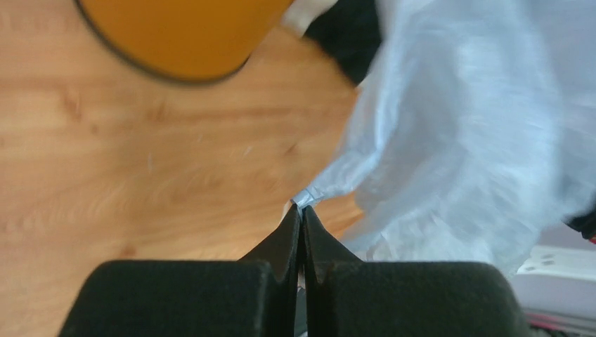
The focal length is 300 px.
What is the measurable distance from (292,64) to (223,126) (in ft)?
0.515

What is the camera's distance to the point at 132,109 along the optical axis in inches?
13.35

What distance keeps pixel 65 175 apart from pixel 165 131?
108mm

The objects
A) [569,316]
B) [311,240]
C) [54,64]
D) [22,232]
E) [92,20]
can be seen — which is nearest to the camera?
[311,240]

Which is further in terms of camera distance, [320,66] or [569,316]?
[569,316]

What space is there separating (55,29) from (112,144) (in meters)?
0.128

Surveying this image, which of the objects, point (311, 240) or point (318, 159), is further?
point (318, 159)

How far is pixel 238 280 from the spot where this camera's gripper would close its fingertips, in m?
0.116

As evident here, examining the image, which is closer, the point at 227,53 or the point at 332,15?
the point at 227,53

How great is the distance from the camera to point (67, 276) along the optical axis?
0.949 ft

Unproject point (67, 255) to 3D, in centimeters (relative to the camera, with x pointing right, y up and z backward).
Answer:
(-22.9, -8.2, -29.2)

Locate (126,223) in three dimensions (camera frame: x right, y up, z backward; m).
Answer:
(-0.189, -0.056, -0.323)

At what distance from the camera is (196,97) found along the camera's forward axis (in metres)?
0.382

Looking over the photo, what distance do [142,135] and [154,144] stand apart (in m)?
0.016

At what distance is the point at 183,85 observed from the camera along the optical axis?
14.75 inches

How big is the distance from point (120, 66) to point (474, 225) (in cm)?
38.5

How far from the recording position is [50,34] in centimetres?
30.6

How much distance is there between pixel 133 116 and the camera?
33.9cm

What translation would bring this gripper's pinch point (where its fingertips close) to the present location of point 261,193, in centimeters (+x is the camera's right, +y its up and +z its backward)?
(-5.6, -1.1, -26.6)

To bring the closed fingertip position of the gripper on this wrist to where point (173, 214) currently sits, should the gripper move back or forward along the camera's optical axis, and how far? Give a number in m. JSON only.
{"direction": "forward", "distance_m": 0.200}

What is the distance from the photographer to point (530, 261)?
449 millimetres

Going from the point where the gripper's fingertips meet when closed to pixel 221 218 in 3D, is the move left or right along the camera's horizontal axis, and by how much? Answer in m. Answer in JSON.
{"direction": "left", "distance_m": 0.102}

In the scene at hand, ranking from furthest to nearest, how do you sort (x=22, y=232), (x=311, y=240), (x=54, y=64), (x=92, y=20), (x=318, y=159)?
1. (x=318, y=159)
2. (x=92, y=20)
3. (x=54, y=64)
4. (x=22, y=232)
5. (x=311, y=240)

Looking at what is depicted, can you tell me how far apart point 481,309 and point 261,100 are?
0.425 m

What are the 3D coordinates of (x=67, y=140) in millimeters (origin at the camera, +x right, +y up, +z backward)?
(-238, 32, -303)

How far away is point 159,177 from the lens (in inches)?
13.62

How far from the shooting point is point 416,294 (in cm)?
3.2
